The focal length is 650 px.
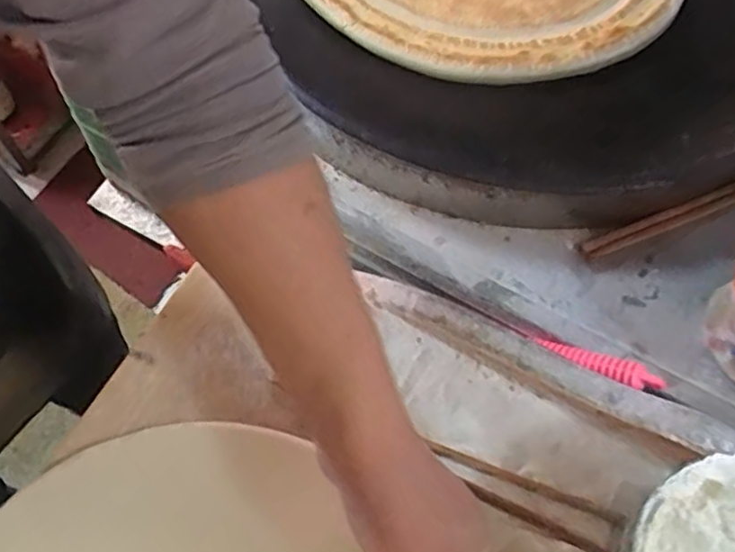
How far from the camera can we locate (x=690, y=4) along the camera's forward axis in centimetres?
61.5

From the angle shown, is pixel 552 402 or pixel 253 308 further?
pixel 552 402

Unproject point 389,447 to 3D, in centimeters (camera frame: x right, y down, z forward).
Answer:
(0.8, 8.2, 32.8)

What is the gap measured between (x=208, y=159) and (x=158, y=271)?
1108 mm

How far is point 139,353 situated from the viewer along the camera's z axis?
1.480 ft

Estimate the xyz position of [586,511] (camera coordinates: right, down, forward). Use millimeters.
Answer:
(129, 140, 430)

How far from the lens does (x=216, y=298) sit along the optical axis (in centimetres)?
47.5

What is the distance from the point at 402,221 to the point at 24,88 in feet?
3.94

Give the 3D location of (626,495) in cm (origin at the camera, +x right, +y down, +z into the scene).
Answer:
(15.3, 13.0, 43.3)

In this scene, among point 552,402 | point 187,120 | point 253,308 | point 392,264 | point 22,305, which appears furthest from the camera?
point 22,305

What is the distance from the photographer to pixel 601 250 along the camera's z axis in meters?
0.51

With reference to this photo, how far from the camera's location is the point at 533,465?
44.0cm

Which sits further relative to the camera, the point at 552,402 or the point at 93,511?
the point at 552,402

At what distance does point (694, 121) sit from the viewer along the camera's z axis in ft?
1.78

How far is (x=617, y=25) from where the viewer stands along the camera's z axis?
0.55 m

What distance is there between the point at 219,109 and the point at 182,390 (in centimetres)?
22.4

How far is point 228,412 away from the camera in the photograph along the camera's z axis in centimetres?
43.9

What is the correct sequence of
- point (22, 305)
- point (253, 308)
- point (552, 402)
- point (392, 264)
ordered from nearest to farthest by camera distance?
point (253, 308) → point (552, 402) → point (392, 264) → point (22, 305)

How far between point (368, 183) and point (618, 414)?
239 mm

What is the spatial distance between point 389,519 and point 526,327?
0.650ft

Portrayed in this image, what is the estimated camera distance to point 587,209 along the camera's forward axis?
493mm

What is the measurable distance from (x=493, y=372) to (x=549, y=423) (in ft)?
0.15

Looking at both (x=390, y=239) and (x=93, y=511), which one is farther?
(x=390, y=239)
